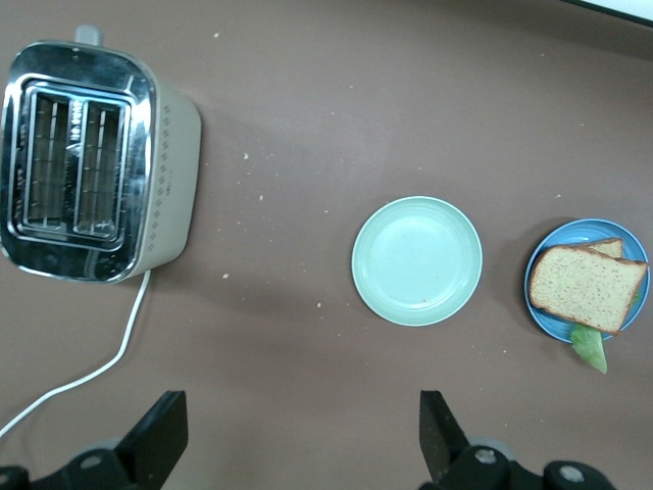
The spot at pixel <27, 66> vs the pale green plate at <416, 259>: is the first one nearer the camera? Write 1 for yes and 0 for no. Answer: 1
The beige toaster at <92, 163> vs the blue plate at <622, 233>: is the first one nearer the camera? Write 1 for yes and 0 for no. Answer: 1
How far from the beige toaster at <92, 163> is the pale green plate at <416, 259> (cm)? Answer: ~44.8 cm
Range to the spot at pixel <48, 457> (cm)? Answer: Around 64.3 cm.
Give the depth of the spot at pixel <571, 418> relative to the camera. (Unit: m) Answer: The spot at pixel <571, 418> sits about 0.663 m away.
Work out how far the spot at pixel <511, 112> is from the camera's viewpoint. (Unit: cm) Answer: Its depth is about 59.9 cm.
